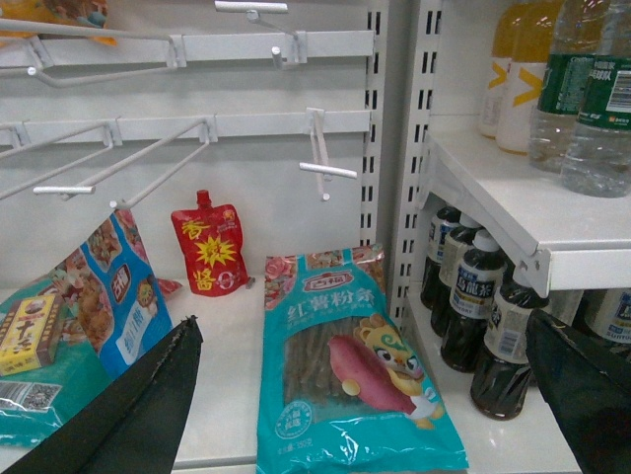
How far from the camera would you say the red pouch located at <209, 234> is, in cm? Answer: 60.1 cm.
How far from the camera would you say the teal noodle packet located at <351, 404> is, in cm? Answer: 40.5 cm.
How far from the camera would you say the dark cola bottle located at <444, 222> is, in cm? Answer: 60.6 cm.
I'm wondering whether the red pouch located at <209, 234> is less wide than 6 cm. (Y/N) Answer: N.
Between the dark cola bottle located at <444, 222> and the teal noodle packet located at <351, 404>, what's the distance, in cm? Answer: 32.2 cm.
